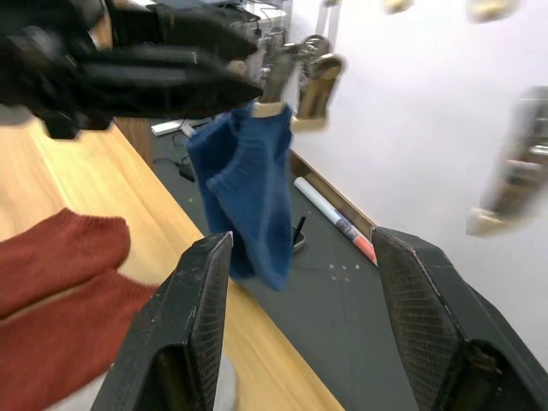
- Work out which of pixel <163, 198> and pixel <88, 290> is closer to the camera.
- pixel <88, 290>
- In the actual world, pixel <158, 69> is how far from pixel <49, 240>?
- 27.4 centimeters
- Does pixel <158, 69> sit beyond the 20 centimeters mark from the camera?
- nope
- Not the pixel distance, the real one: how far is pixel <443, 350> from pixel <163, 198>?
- 35.7 centimeters
